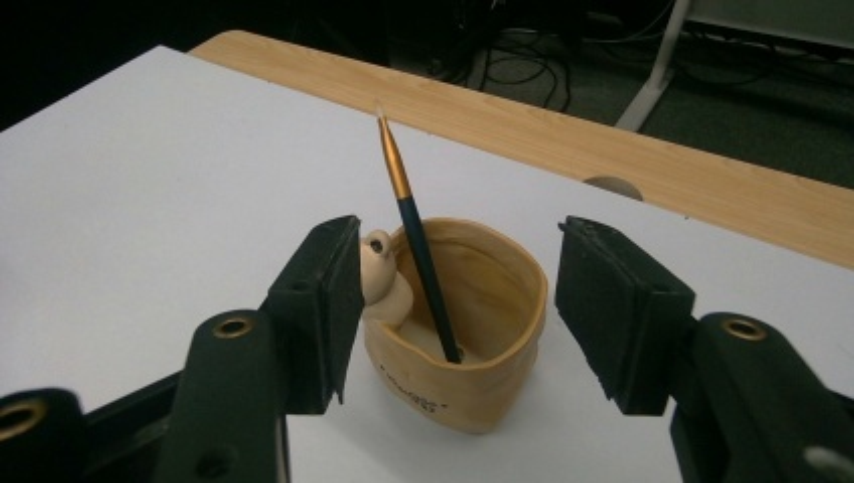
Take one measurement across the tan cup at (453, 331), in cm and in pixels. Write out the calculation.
True size ≈ 8.9 cm
Edges: (427, 416), (486, 227)
Size in the image = √((486 - 427)² + (416 - 227)²) = 198 px
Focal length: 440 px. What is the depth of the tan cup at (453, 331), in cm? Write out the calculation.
Depth = focal length · true size / size in the image = 440 · 8.9 / 198 = 19.8 cm
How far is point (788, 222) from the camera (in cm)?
30.4
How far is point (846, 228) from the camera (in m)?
0.295
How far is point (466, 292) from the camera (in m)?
0.231
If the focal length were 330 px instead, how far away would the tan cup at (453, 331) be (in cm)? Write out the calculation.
Depth = focal length · true size / size in the image = 330 · 8.9 / 198 = 14.8 cm
